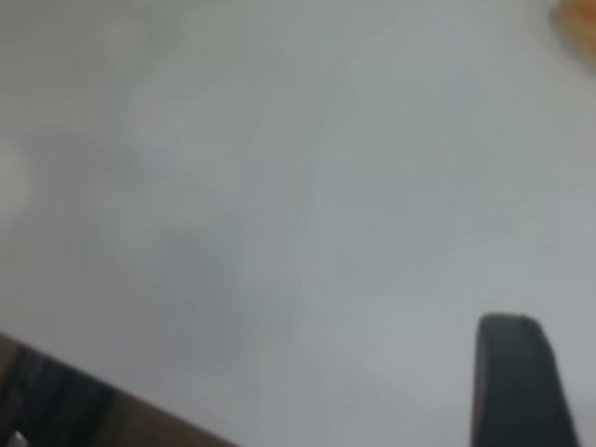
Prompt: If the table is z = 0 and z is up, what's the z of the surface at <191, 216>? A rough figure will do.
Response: around 0 mm

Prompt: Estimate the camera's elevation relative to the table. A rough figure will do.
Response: around 410 mm

